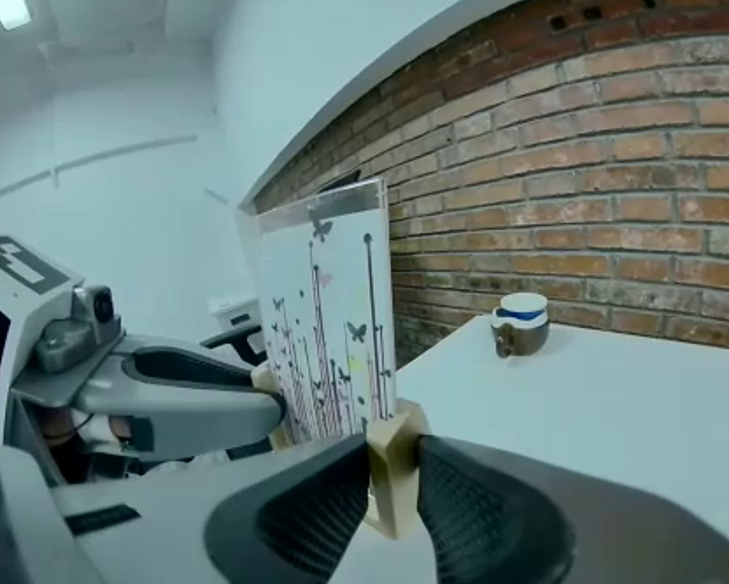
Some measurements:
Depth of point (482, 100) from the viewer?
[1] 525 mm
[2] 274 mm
1
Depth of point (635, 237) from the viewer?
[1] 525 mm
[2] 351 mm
2
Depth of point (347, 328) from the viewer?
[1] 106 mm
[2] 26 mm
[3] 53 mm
1
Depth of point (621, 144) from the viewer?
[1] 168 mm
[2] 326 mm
2
